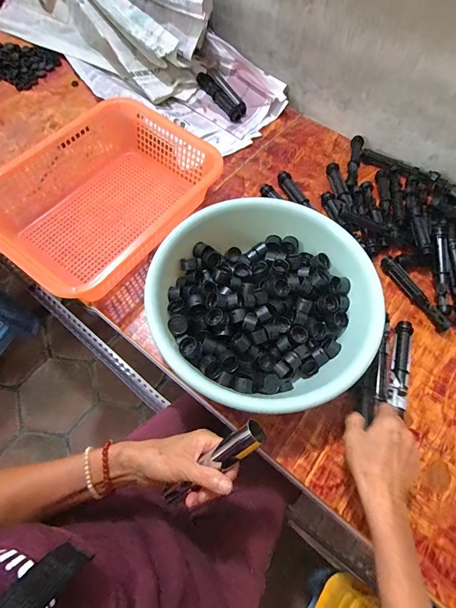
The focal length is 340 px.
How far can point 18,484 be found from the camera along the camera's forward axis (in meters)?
0.354

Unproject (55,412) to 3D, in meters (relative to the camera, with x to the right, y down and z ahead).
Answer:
(-0.558, 0.352, 1.093)

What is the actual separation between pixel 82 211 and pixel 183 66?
1.315 feet

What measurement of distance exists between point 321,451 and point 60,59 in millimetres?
974

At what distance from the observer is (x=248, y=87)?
2.424ft

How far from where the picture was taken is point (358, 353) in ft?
1.378

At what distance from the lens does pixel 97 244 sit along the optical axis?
57.4 centimetres

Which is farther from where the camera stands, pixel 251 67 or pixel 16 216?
pixel 251 67

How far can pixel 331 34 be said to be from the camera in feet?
2.013

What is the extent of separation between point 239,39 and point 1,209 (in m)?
0.591

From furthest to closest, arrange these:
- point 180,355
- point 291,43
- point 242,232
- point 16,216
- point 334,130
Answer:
point 334,130 > point 291,43 > point 16,216 > point 242,232 > point 180,355

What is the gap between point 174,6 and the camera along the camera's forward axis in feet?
2.201

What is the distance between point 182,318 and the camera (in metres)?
0.432

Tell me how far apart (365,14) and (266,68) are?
221 millimetres

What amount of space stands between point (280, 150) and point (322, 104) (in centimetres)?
13.6

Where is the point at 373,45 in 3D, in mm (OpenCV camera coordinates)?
(251, -447, 585)

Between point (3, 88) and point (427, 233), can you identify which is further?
point (3, 88)

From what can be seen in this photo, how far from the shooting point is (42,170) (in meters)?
0.573

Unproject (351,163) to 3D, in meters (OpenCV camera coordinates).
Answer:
(0.245, -0.279, 0.671)

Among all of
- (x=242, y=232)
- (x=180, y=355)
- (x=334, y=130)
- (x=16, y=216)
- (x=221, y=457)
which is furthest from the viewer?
(x=334, y=130)

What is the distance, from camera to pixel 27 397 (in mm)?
1083

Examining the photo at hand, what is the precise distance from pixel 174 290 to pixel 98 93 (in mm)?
520

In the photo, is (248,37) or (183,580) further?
(248,37)
